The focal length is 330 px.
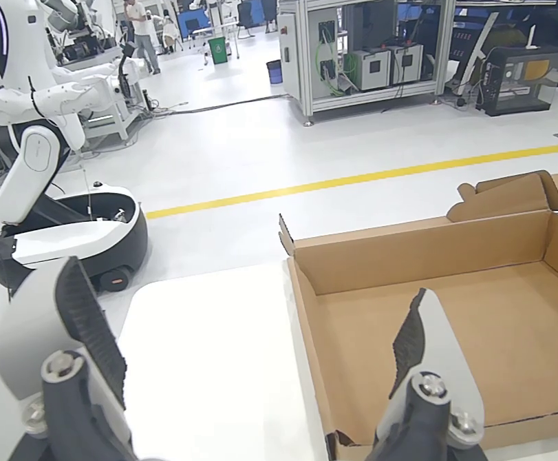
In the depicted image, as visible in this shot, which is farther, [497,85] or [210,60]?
[210,60]

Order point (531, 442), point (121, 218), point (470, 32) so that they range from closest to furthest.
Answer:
point (531, 442) → point (121, 218) → point (470, 32)

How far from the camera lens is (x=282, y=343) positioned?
37.3cm

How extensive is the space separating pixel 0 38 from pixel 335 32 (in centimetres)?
245.4

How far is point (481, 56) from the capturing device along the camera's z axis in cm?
290.9

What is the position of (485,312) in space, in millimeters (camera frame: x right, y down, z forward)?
(226, 89, 366)

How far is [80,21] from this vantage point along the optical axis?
3128mm

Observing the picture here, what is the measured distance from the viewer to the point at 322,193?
207.6 centimetres

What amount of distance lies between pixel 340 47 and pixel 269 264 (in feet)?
10.49

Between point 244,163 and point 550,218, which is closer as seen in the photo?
point 550,218

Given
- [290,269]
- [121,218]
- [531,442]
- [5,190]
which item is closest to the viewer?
[531,442]

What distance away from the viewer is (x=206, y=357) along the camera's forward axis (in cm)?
36.1

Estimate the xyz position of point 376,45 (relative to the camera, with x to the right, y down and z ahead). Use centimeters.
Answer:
(86.1, -163.0, 318.7)

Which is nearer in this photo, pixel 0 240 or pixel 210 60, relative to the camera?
pixel 0 240

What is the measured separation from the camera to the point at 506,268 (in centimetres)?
42.0

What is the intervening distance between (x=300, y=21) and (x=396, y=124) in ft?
3.53

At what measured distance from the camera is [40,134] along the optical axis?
1.21m

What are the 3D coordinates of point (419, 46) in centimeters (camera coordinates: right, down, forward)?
(115.1, -150.7, 296.8)

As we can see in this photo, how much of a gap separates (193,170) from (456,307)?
97.69 inches

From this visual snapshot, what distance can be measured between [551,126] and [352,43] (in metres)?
1.70

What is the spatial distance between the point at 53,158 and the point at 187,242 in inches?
30.40

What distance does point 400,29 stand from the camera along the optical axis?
3.56 meters

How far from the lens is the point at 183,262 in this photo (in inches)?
66.56
